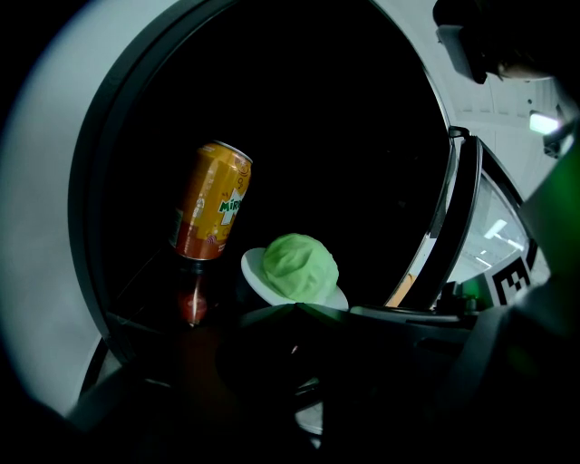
Prompt: What's the z-distance of the surface at x=193, y=263 from the camera?
Response: about 11.0 cm

Prompt: Need depth of the surface at x=413, y=258 from the camera.
Response: about 17.8 cm

Prompt: Give me the direct distance from the surface at x=413, y=258 to the surface at x=193, y=263.
Response: about 30.1 cm

